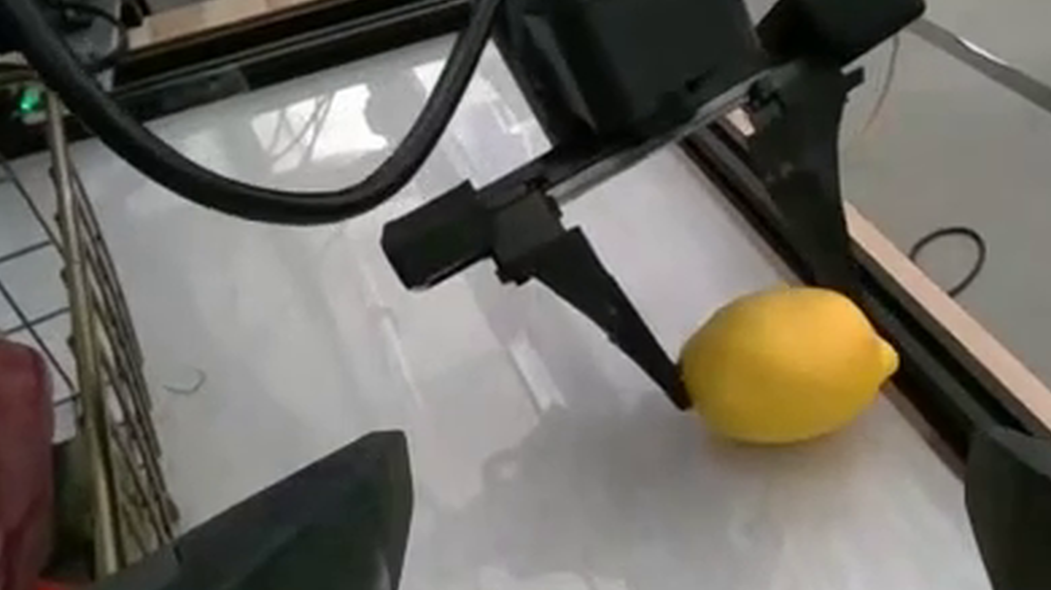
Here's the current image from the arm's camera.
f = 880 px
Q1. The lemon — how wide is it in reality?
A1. Maybe 6.2 cm.

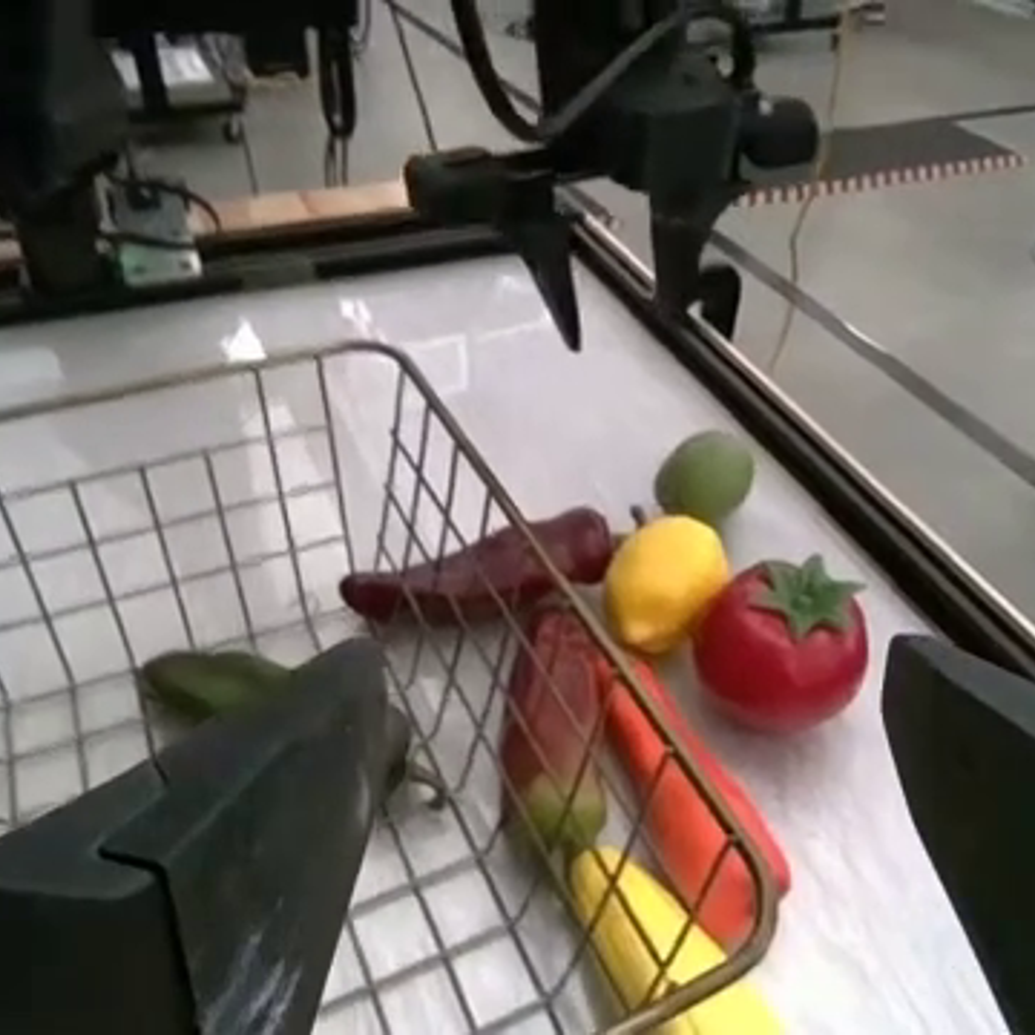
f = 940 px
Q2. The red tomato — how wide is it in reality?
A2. Maybe 6.9 cm.

